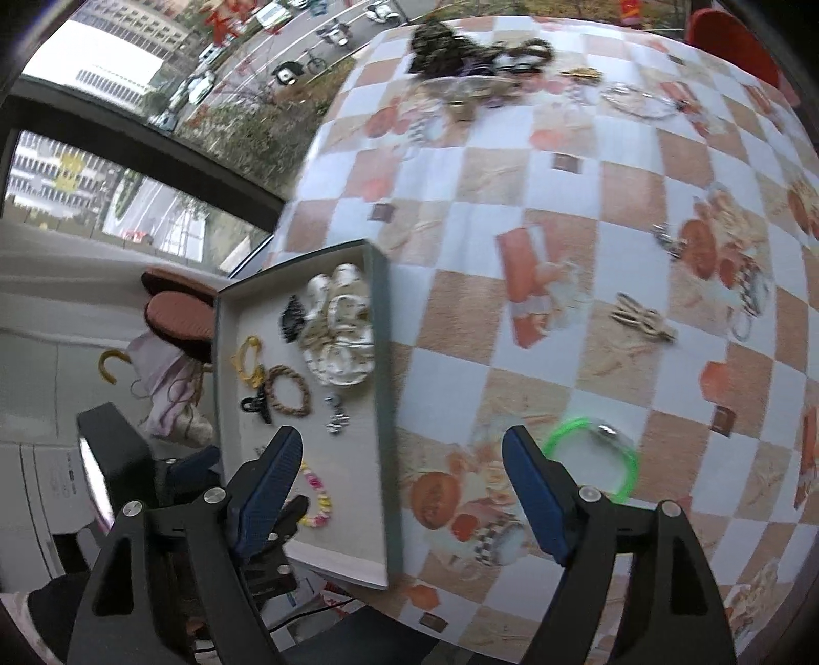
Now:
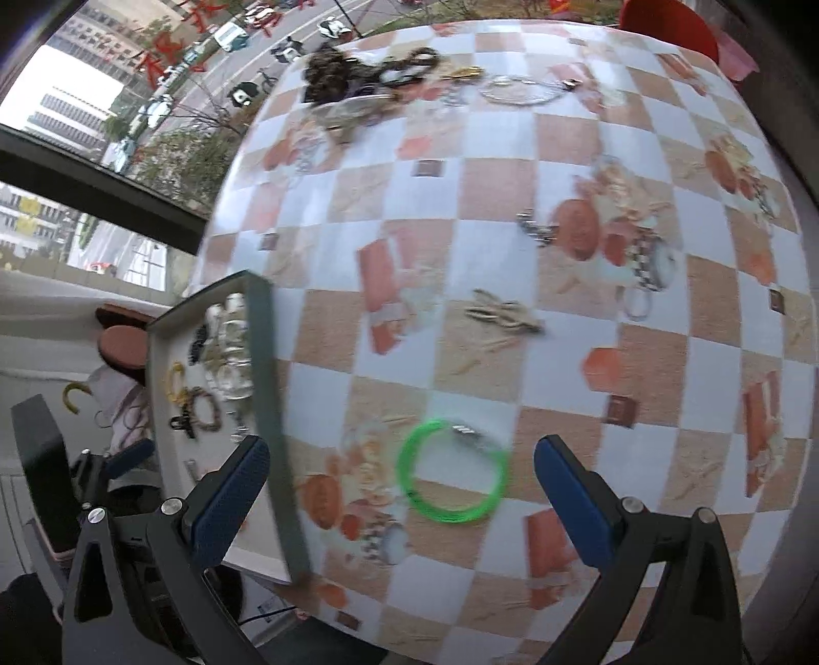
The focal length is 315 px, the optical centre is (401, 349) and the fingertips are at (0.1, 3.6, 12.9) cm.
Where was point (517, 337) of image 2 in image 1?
[653, 345]
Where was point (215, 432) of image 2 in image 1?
[302, 418]
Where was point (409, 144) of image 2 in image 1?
[539, 134]
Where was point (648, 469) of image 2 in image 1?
[734, 475]
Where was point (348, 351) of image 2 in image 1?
[486, 341]
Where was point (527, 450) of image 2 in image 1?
[651, 452]
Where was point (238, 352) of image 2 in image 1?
[349, 331]
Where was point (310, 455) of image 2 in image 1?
[426, 450]
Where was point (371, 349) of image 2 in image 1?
[512, 341]
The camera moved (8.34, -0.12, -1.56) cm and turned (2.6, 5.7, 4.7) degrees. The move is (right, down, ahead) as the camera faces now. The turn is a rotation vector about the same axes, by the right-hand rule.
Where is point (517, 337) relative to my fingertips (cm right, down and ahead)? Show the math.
In image 1: (653, 345)
Lens distortion: too large to triangulate
Estimated depth ≈ 20.7 cm
Right of the camera ≈ 8.0 cm
Down from the camera ≈ -0.8 cm
From the fingertips = (right, down, depth) - fingertips = (8.0, -0.8, 20.7) - (0.1, 3.6, 12.9) = (7.9, -4.4, 7.8) cm
Between the fingers? no
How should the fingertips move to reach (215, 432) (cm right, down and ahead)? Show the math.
In image 1: (302, 418)
Lens distortion: too large to triangulate
Estimated depth ≈ 29.2 cm
Right of the camera ≈ -20.3 cm
Down from the camera ≈ 9.1 cm
From the fingertips = (right, down, depth) - fingertips = (-20.3, 9.1, 29.2) - (0.1, 3.6, 12.9) = (-20.4, 5.5, 16.3) cm
Between the fingers? no
